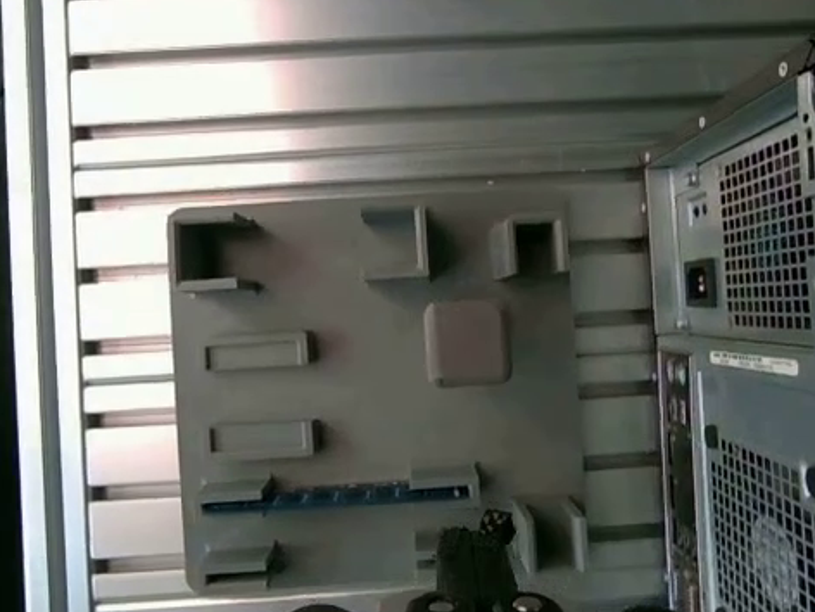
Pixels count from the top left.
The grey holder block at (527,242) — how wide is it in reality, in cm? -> 4.0 centimeters
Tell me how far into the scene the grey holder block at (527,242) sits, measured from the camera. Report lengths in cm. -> 36.0 centimeters
